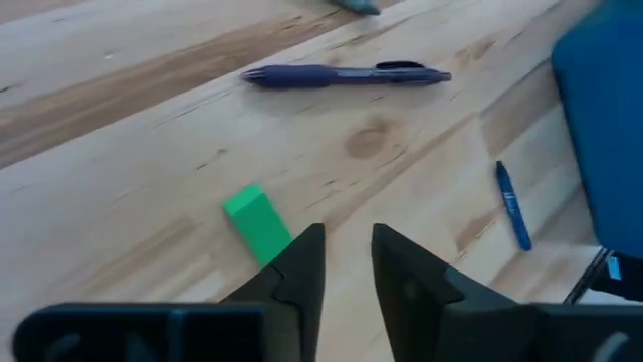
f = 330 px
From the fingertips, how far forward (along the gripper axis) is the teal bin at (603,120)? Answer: About 192 mm along the axis.
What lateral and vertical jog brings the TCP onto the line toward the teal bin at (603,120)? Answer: 237 mm to the right and 11 mm up to line up with the teal bin at (603,120).
